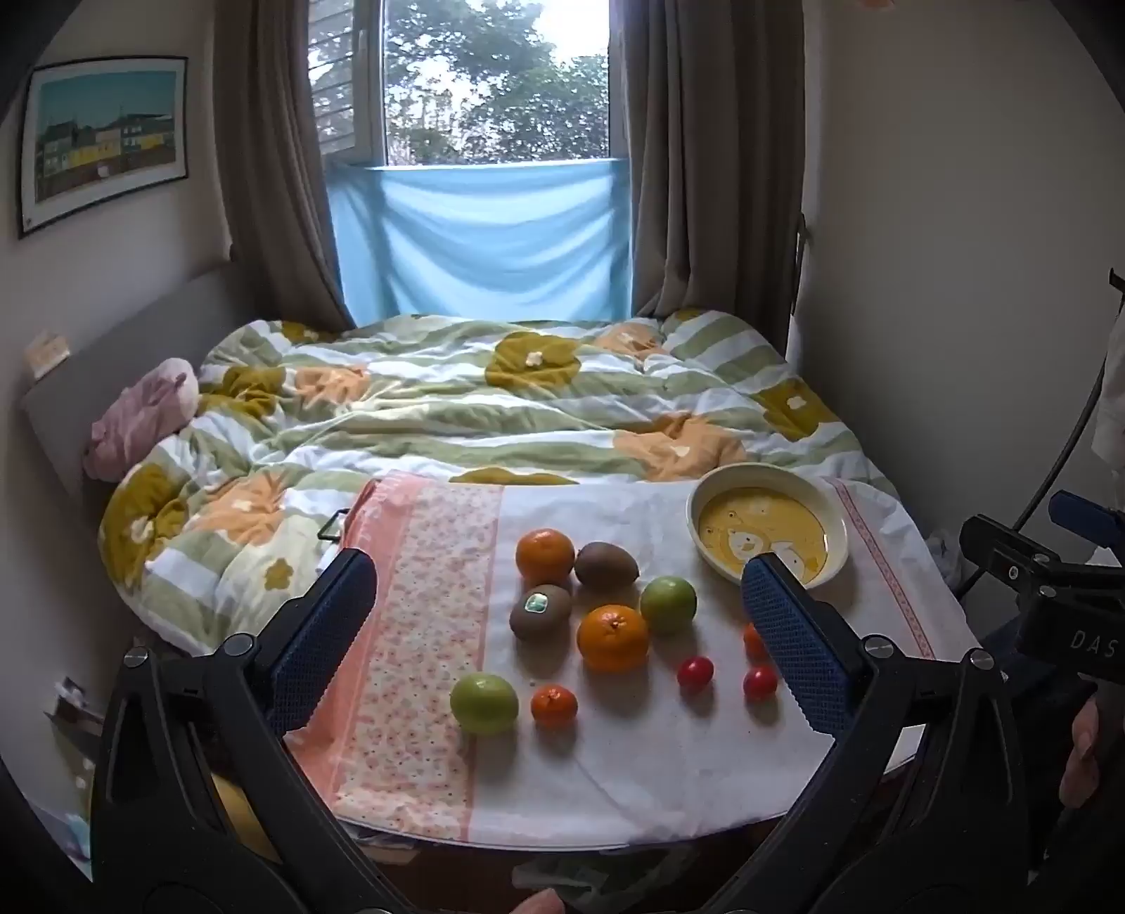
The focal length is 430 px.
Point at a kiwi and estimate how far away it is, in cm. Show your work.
Pixel: (603, 566)
Opposite edges: (574, 565), (637, 565)
Size in the image = 637 - 574 = 63 px
Physical size ≈ 6.0 cm
Distance from the camera = focal length × physical size / size in the image = 430 × 6.0 / 63 = 41.0 cm
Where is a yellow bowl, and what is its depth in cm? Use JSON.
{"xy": [728, 477], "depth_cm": 50.1}
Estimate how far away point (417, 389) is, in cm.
105.0
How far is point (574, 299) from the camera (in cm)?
159.2
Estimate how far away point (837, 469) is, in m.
0.732
